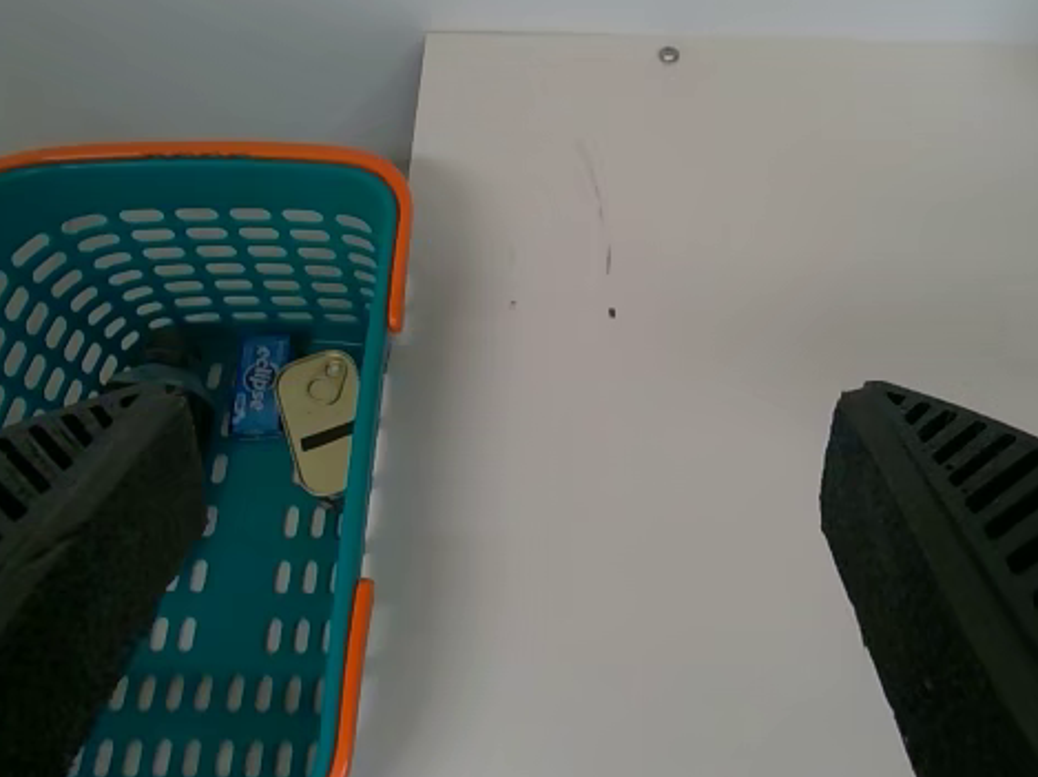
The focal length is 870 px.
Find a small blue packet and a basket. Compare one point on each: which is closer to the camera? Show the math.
Small blue packet: pixel (266, 355), depth ~ 61.5 cm
Basket: pixel (29, 277), depth ~ 52.3 cm
Depths: 52.3 < 61.5
Closer to the camera: basket
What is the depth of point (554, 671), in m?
0.42
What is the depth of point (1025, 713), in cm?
6.7
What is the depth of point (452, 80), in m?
0.59
